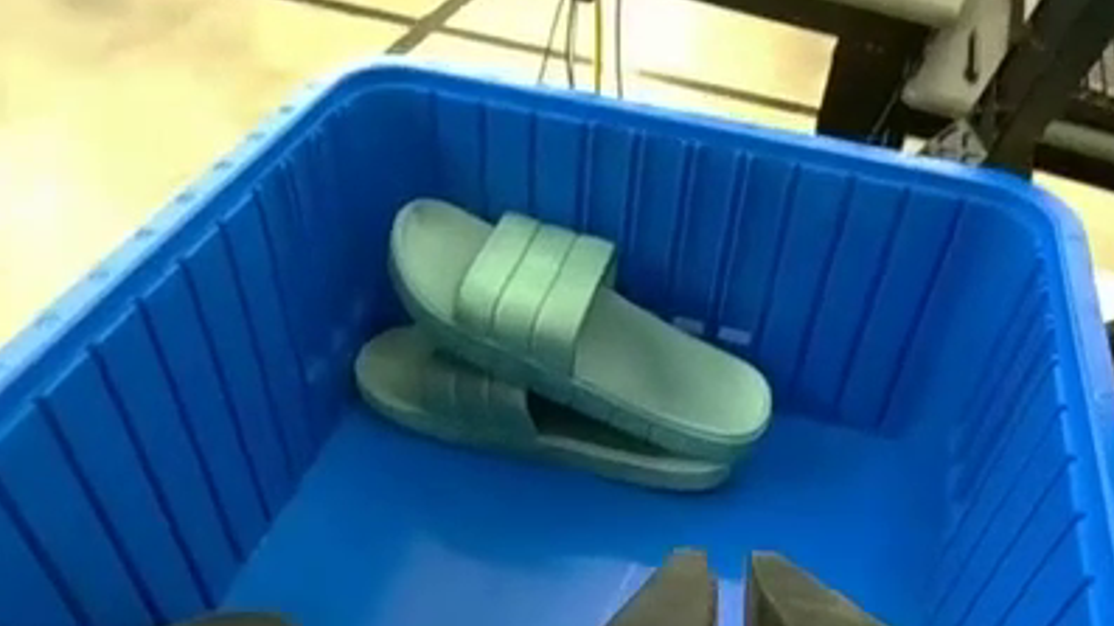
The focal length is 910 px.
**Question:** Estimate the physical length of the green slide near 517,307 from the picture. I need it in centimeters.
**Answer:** 25 cm

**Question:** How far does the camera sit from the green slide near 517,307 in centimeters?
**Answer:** 52 cm

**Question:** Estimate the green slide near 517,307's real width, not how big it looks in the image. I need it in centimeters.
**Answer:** 10 cm

